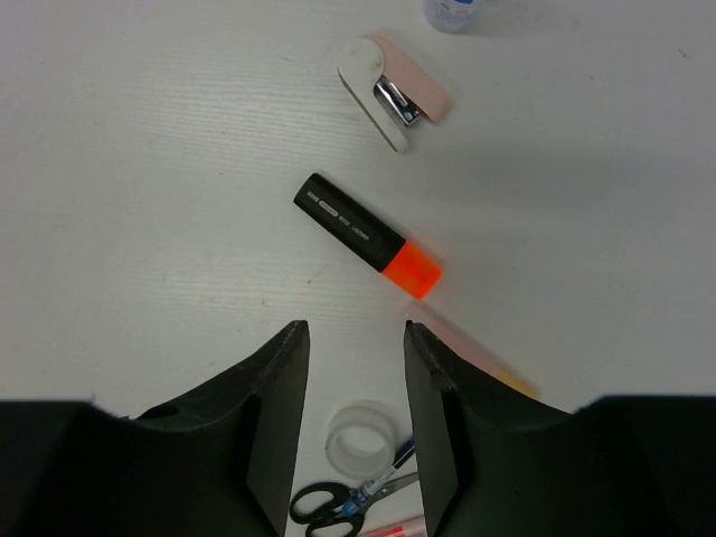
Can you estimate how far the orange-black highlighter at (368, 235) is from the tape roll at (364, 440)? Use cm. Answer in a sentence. The 3D distance between the tape roll at (364, 440) and the orange-black highlighter at (368, 235) comes to 16.1 centimetres.
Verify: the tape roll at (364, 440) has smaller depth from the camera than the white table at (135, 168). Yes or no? No.
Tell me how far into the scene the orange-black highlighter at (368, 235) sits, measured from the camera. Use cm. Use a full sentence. The camera's distance to the orange-black highlighter at (368, 235) comes out to 27.7 centimetres.
